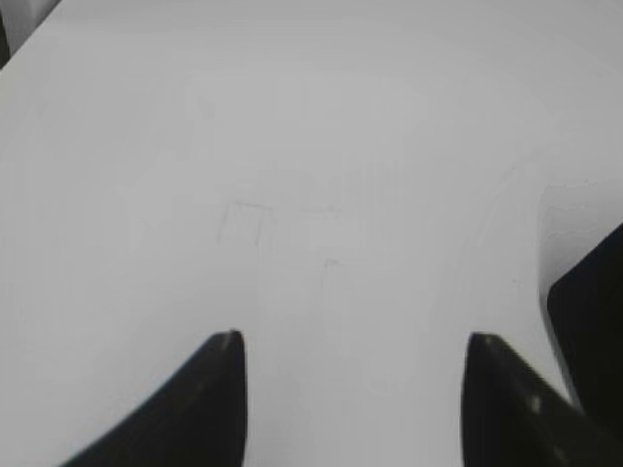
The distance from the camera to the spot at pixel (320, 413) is 314 millimetres.
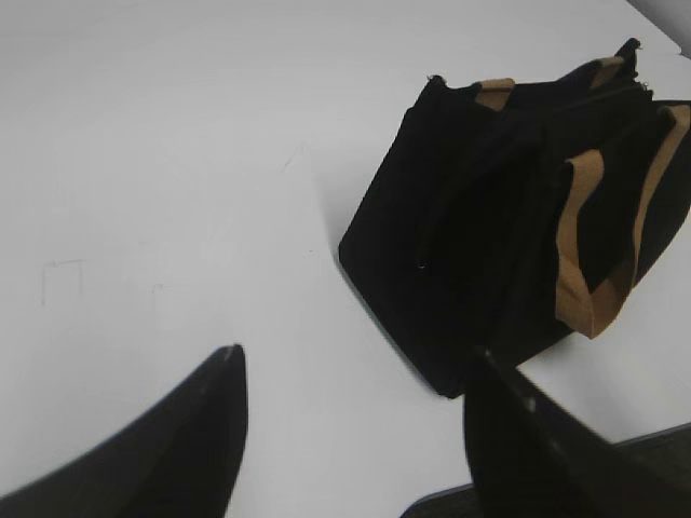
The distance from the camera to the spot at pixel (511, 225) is 291 millimetres.
